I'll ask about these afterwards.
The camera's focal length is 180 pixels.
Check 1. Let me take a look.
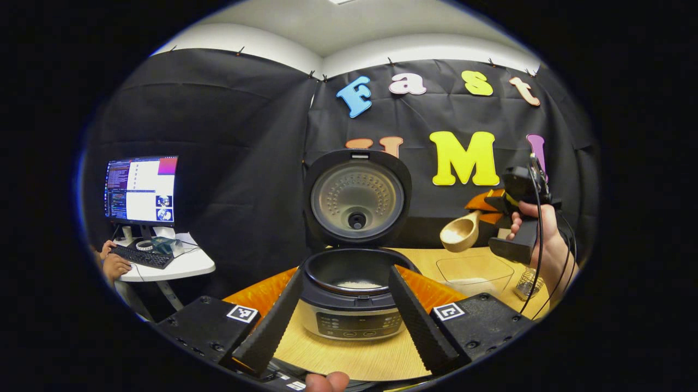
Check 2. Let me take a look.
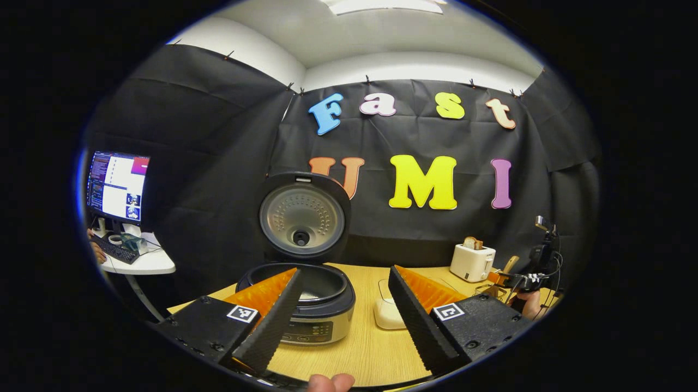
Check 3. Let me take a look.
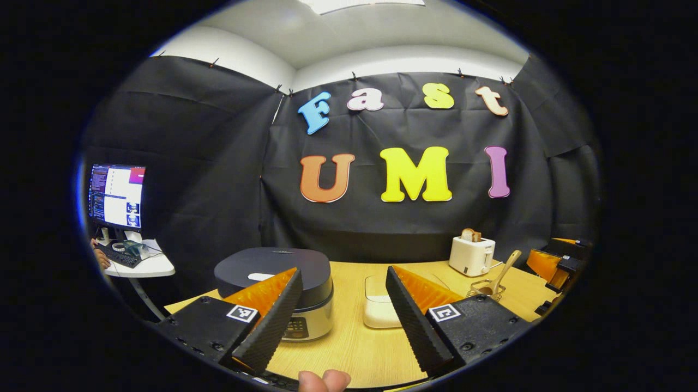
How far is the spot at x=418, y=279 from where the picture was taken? Around 10.9 centimetres
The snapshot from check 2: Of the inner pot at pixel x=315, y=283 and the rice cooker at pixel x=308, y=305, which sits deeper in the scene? The inner pot
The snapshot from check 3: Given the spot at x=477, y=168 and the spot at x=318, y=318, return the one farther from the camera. The spot at x=477, y=168
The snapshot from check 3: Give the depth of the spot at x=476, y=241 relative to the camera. Around 49.4 centimetres
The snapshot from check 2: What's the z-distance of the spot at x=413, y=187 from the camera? Around 75.7 centimetres
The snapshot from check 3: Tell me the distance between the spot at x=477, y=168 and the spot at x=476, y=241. Around 37.3 centimetres
